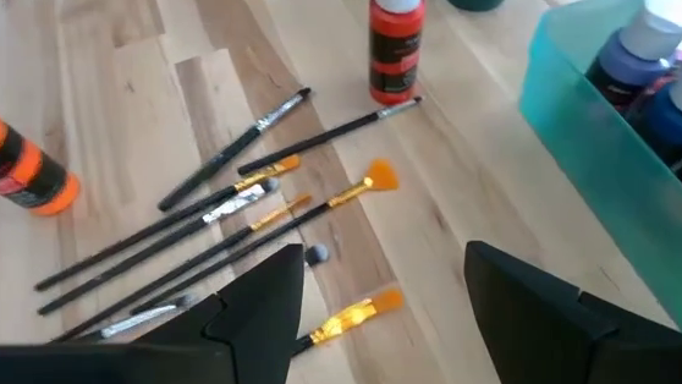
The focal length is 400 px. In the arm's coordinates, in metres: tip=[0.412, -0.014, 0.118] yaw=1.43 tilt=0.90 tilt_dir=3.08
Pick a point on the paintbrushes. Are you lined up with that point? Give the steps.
Paintbrushes: at (248, 201)
Going straight down, the gripper lands at: (394, 338)
Gap right in the image ≈ -0.089 m
Gap up in the image ≈ 0.082 m
Image right, in the arm's axes = (cos(yaw), sin(yaw)) = (cos(1.43), sin(1.43)) = (0.140, 0.990)
Image up, in the arm's axes = (-sin(yaw), cos(yaw)) = (-0.990, 0.140)
Move = gap right × image right + gap up × image up = -0.089 × (0.140, 0.990) + 0.082 × (-0.990, 0.140) = (-0.094, -0.077) m
New position = tip + move = (0.412, -0.014) + (-0.094, -0.077) = (0.318, -0.091) m
Length of the move = √((-0.094)² + (-0.077)²) = 0.122 m
Lined up (within 0.02 m)? 0.122 ≥ 0.02, so no
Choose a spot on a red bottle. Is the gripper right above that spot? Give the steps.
Red bottle: at (396, 42)
Going straight down, the gripper lands at: (394, 338)
Gap right in the image ≈ 0.009 m
Gap up in the image ≈ 0.158 m
Image right, in the arm's axes = (cos(yaw), sin(yaw)) = (cos(1.43), sin(1.43)) = (0.140, 0.990)
Image up, in the arm's axes = (-sin(yaw), cos(yaw)) = (-0.990, 0.140)
Move = gap right × image right + gap up × image up = 0.009 × (0.140, 0.990) + 0.158 × (-0.990, 0.140) = (-0.155, 0.031) m
New position = tip + move = (0.412, -0.014) + (-0.155, 0.031) = (0.257, 0.017) m
Length of the move = √((-0.155)² + 0.031²) = 0.158 m
Lined up (within 0.02 m)? 0.158 ≥ 0.02, so no
